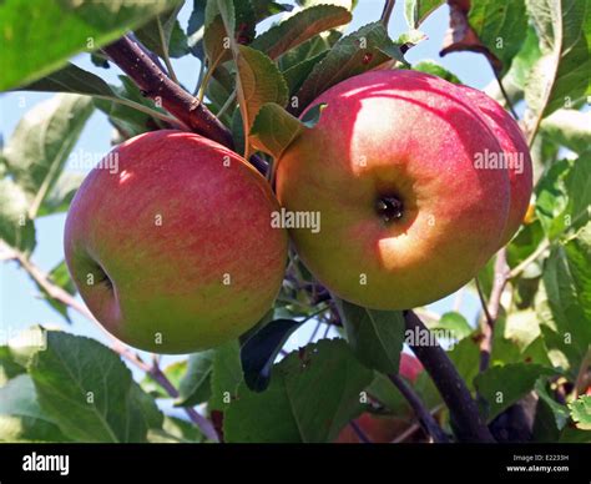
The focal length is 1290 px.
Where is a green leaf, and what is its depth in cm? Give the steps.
Location: (105, 97)
Opposite edges: (48, 75), (160, 121)
Size in the image = sqrt((160 - 48)^2 + (121 - 75)^2) = 121 px
Real size: about 4.1 cm
Distance = focal length * real size / size in the image = 1290 * 4.1 / 121 = 43.7 cm
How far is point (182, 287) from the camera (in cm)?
38.6
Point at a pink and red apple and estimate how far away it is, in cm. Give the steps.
Location: (397, 190)
Opposite edges: (389, 72), (404, 307)
Size in the image = sqrt((404 - 389)^2 + (307 - 72)^2) = 235 px
Real size: about 7.1 cm
Distance = focal length * real size / size in the image = 1290 * 7.1 / 235 = 39.0 cm
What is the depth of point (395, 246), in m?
0.39
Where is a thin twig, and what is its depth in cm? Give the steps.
Location: (116, 343)
Opposite edges: (14, 253), (216, 433)
Size in the image = sqrt((216 - 14)^2 + (433 - 253)^2) = 271 px
Real size: about 12.2 cm
Distance = focal length * real size / size in the image = 1290 * 12.2 / 271 = 58.1 cm
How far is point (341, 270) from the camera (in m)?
0.39
